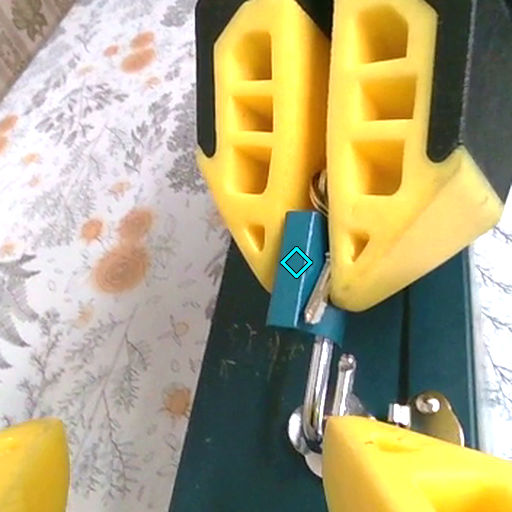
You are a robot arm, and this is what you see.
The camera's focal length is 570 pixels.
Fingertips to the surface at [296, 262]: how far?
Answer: 1.6 in.
